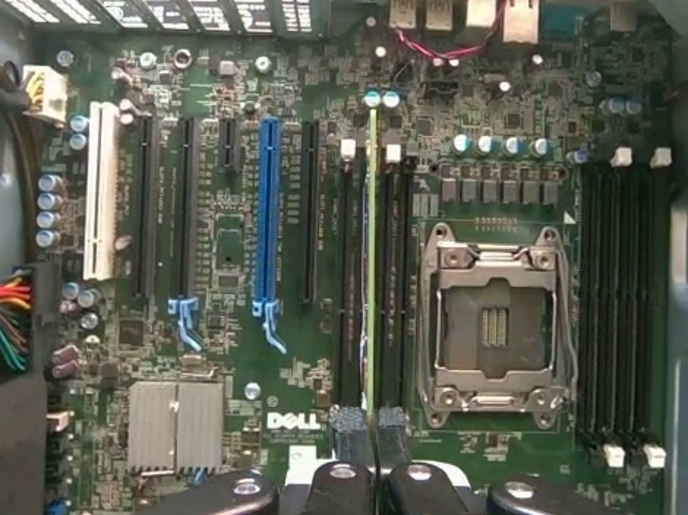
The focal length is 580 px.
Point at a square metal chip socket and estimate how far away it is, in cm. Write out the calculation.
Pixel: (489, 322)
Opposite edges: (494, 411), (496, 244)
Apparent span = √((496 - 494)² + (411 - 244)²) = 167 px
True span ≈ 8.5 cm
Distance from the camera = focal length · true span / apparent span = 580 · 8.5 / 167 = 29.5 cm
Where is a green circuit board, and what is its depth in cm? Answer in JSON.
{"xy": [224, 249], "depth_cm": 29.5}
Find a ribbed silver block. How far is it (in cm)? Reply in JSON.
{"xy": [169, 422], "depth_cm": 28.5}
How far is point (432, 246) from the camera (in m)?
0.297
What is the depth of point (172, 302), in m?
0.281
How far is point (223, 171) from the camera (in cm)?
29.6
